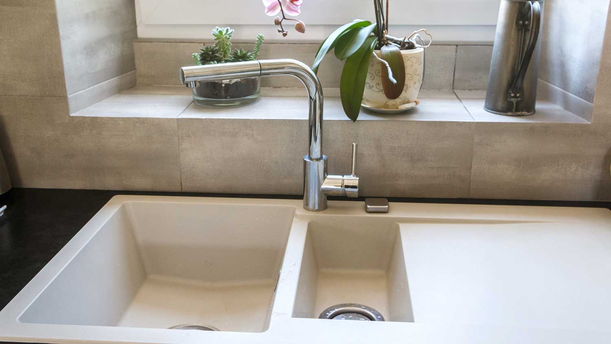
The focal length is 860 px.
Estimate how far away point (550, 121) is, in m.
1.665
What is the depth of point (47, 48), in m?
1.674
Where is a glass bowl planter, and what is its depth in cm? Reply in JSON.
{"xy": [228, 92], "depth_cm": 177.2}
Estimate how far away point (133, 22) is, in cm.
196.5
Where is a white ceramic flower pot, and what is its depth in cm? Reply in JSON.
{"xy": [410, 80], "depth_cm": 170.0}
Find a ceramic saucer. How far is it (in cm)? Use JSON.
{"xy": [392, 111], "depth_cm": 170.0}
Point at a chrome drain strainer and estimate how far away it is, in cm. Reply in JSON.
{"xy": [351, 313], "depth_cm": 158.3}
